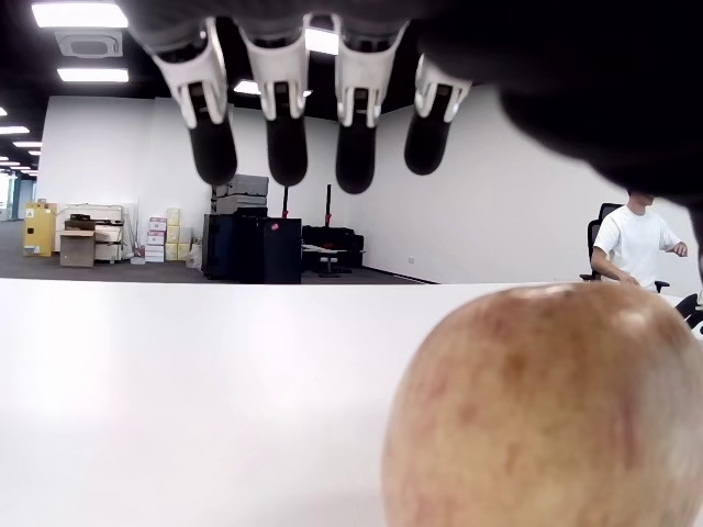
measured depth of point 413,279 (m) = 3.45
dist point 413,279 to point 274,276 (m) = 1.08
point 274,276 distance to camera (m) = 2.97
